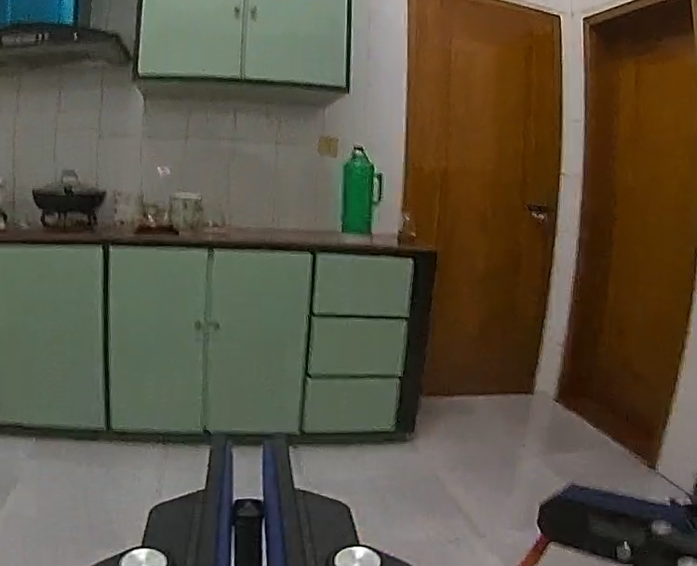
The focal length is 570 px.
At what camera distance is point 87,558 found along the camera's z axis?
128.2 centimetres

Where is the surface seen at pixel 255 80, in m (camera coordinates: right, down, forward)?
(-0.323, -0.747, 1.991)

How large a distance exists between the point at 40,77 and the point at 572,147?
103.76 inches

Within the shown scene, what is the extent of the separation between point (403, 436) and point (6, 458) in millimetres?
1580

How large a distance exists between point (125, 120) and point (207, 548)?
2.527 metres

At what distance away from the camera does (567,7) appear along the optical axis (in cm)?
273.8

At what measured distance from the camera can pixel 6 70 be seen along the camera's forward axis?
204.0 cm

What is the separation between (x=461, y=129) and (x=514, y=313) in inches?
38.59

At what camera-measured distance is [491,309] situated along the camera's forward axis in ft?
9.509

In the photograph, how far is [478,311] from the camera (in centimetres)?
288.0

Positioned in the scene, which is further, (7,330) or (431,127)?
(431,127)

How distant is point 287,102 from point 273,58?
395mm

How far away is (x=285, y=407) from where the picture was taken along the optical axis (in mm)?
2124

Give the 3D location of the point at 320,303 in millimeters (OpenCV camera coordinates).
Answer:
(-101, 76, 2081)

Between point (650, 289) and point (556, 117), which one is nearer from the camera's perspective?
point (650, 289)

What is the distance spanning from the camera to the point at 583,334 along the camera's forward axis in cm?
287.9

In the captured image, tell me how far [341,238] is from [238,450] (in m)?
0.880

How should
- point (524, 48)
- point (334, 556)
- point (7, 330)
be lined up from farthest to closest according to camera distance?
1. point (524, 48)
2. point (7, 330)
3. point (334, 556)

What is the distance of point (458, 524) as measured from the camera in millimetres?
1693

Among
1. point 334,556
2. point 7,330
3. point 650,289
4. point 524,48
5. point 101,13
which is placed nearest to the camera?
point 334,556

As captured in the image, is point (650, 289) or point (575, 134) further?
point (575, 134)

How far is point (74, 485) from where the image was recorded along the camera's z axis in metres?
1.631

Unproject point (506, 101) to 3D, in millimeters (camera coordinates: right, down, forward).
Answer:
(828, -914, 2733)
